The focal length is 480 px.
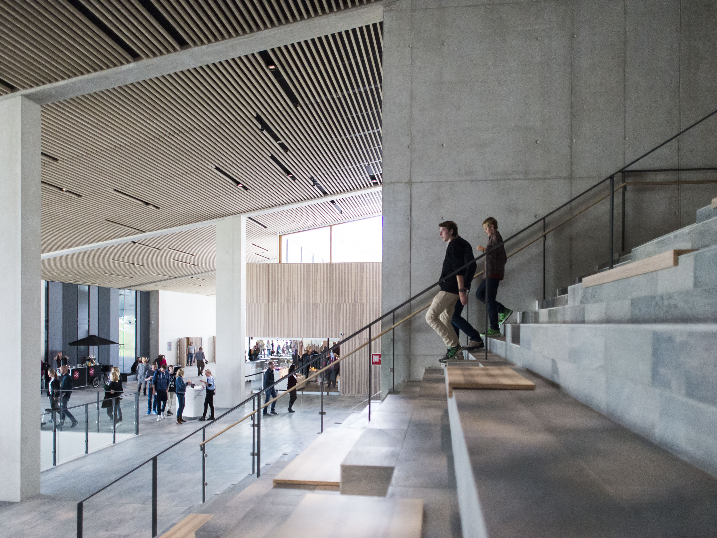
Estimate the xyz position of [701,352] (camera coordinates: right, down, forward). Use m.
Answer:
(0.92, 0.22, 1.28)

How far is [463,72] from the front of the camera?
5.59 meters

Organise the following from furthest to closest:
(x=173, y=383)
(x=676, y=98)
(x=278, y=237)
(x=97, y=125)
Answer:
(x=278, y=237)
(x=173, y=383)
(x=97, y=125)
(x=676, y=98)

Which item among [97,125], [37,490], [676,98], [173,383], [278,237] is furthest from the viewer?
[278,237]

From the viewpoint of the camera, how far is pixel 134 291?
25.7 m

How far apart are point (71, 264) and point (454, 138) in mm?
16076

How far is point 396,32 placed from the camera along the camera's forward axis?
18.8 feet

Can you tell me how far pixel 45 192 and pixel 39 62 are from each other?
479 centimetres

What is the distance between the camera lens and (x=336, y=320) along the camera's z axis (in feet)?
47.5

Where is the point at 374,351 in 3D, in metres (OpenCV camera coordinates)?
(0.41, 2.13, 12.42)

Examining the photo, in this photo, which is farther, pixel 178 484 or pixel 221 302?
pixel 221 302

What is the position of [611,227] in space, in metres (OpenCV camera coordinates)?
(2.17, -0.36, 4.11)

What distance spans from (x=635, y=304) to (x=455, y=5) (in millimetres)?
4798

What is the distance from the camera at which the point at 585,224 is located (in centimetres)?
534

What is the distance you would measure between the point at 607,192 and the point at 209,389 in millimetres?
9413

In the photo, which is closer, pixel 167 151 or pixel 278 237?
pixel 167 151

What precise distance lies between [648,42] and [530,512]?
600 cm

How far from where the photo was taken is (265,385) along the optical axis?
11.0 m

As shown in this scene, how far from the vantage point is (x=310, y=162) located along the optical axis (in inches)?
419

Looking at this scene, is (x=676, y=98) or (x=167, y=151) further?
(x=167, y=151)

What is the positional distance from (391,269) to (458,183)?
4.13 ft

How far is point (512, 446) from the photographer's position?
4.93 ft

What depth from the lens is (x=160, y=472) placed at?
16.5ft
